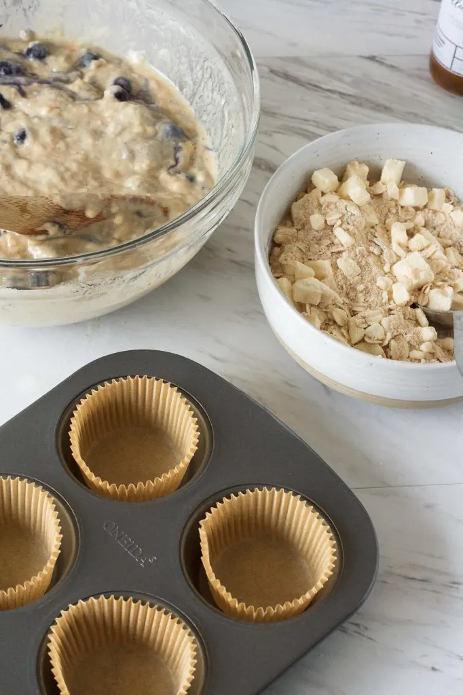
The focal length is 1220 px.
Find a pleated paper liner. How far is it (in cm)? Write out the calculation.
Position in the image: (265, 554)
Edges: (208, 513), (318, 590)
Size in the image = √((318 − 208)² + (590 − 513)²) = 134 px
True size ≈ 6.7 cm
Distance = focal length × true size ÷ size in the image = 1220 × 6.7 ÷ 134 = 61.0 cm
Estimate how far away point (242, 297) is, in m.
0.73
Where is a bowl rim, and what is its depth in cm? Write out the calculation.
Position in the image: (265, 257)
Edges: (317, 138), (346, 357)
Size in the image = √((346 − 317)² + (357 − 138)²) = 221 px
True size ≈ 11.9 cm
Distance = focal length × true size ÷ size in the image = 1220 × 11.9 ÷ 221 = 65.7 cm
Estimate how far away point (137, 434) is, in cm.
65.5
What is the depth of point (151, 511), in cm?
59.9
